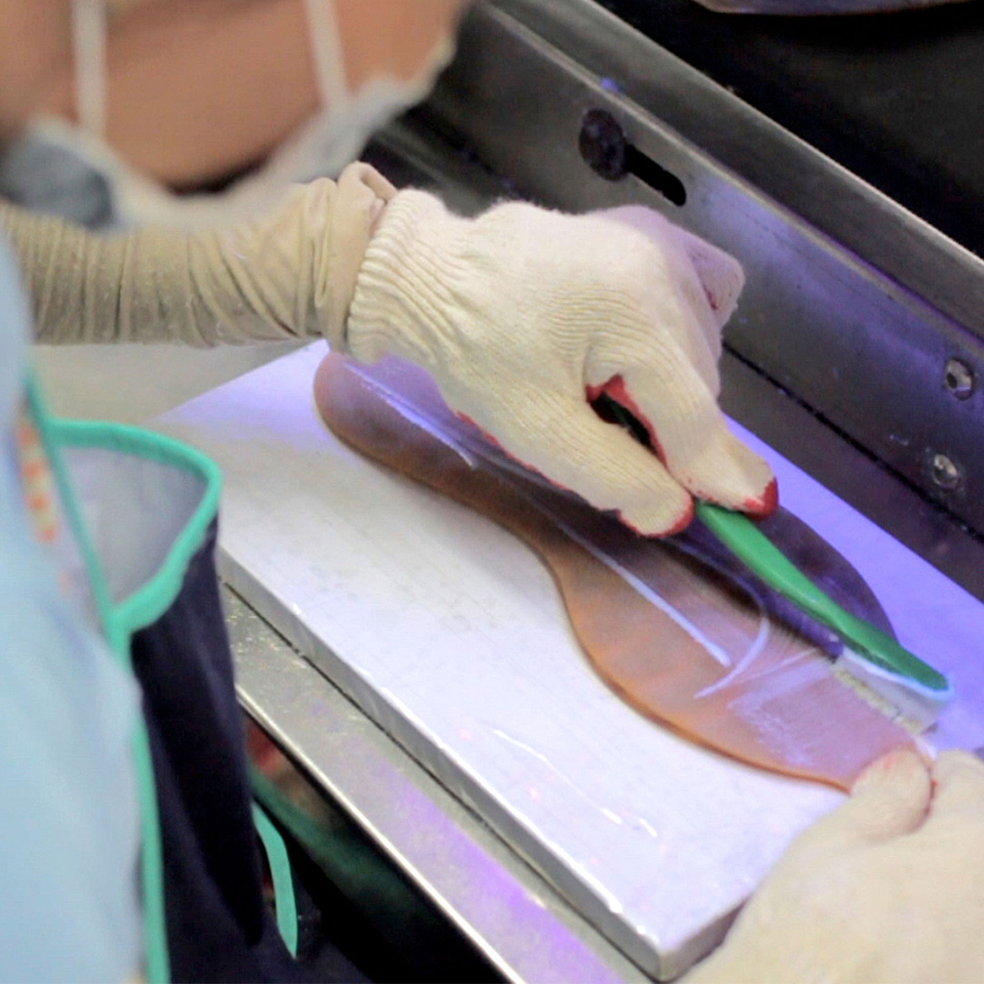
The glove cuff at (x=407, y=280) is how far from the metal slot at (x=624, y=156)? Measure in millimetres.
133 millimetres
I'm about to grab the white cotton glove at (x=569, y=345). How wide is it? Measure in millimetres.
101 millimetres
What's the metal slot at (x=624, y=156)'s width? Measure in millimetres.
18 millimetres
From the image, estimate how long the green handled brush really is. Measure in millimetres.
162 millimetres
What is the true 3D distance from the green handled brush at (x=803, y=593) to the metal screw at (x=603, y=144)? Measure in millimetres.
223 millimetres
